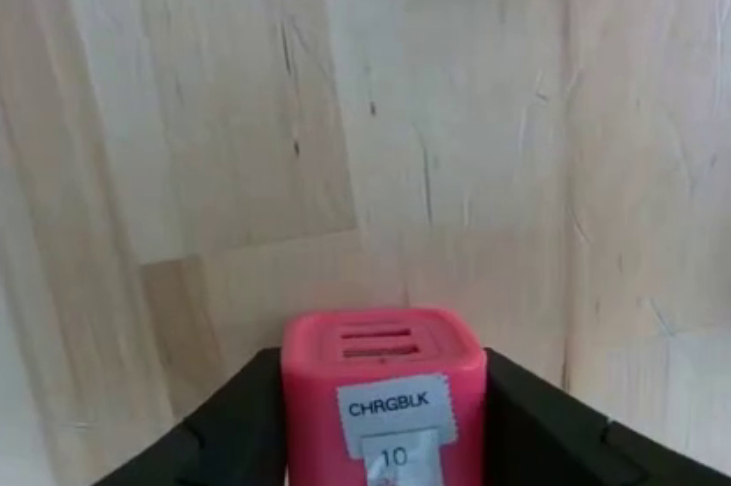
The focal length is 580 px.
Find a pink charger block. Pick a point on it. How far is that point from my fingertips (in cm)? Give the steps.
Where the fingertips would meet: pixel (392, 382), depth ≈ 10.9 cm
Pink charger block: pixel (383, 367), depth ≈ 8.5 cm
Forward = object depth - fingertip depth = 8.5 - 10.9 = -2.4 cm
Right of the fingertips ≈ -0.4 cm
Down from the fingertips ≈ -0.6 cm
Straight-line distance = √(forward² + right² + down²) = √((-2.4)² + (-0.4)² + (-0.6)²) = 2.5 cm
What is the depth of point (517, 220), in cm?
11.3
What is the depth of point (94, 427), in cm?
11.7
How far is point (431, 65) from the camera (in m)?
0.10
